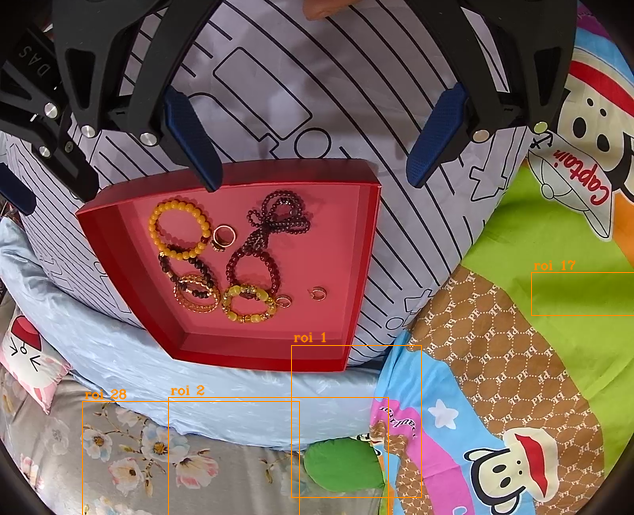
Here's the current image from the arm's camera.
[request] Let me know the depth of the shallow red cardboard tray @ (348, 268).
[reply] 233 mm
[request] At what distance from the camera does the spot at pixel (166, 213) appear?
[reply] 189 mm
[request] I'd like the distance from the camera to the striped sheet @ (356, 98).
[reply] 138 mm
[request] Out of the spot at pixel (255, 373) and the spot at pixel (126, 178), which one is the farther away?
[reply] the spot at pixel (255, 373)
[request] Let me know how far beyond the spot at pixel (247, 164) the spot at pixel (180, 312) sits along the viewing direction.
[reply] 125 mm
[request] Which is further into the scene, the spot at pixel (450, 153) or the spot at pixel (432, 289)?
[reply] the spot at pixel (432, 289)
